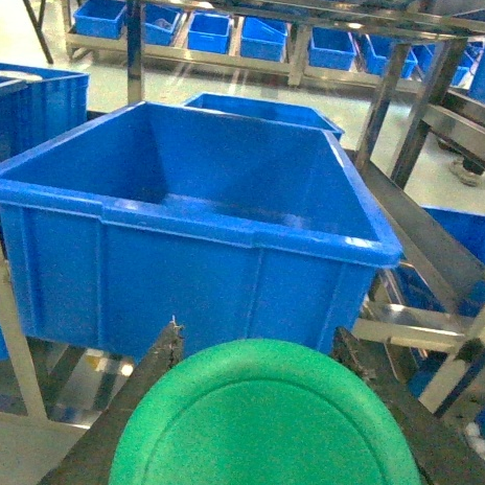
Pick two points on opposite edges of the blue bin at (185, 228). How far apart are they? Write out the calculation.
Actual size ≈ 33.8 cm
Edge pixels: (4, 235), (386, 222)
Size in pixels = √((386 − 4)² + (235 − 222)²) = 382 px
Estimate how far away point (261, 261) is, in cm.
33.8
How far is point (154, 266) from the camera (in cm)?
35.7
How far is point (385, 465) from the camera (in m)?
0.065
